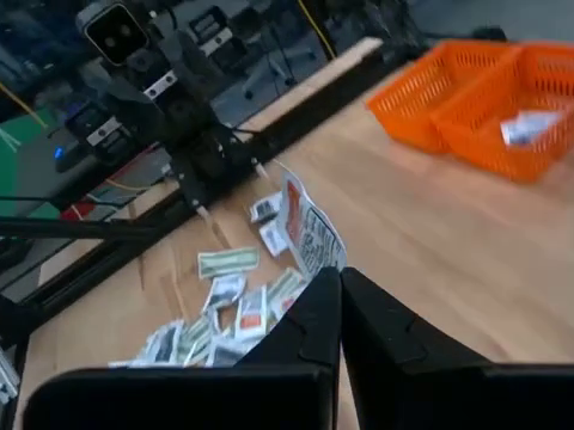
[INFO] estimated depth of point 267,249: 47 cm
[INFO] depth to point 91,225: 55 cm
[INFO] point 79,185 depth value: 83 cm
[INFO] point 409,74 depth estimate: 50 cm
